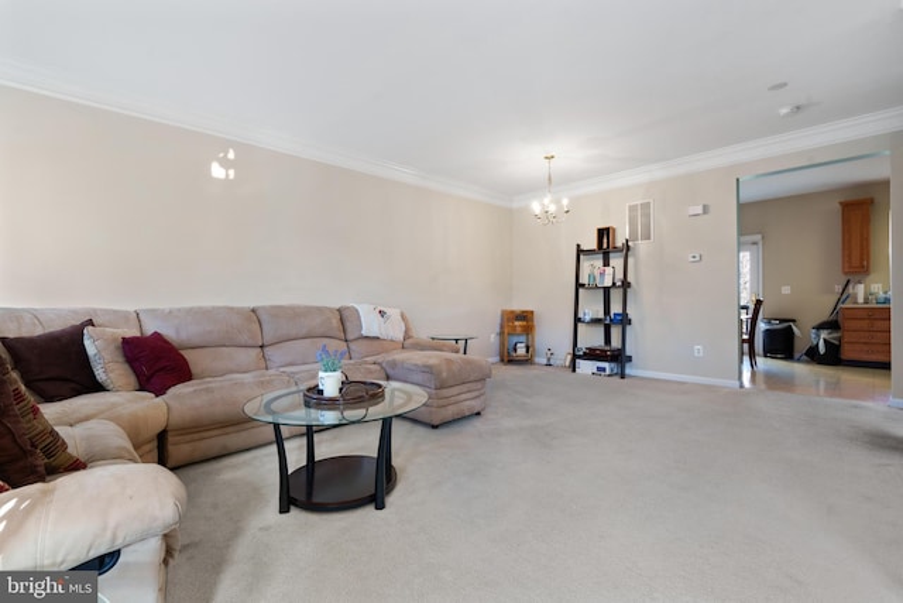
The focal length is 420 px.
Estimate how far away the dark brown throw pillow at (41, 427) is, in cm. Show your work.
Endpoints: (7, 374), (82, 469)
Physical size ≈ 38.8 cm
Apparent size = √((82 − 7)² + (469 − 374)²) = 121 px
Depth = focal length × physical size / apparent size = 420 × 38.8 / 121 = 134.7 cm
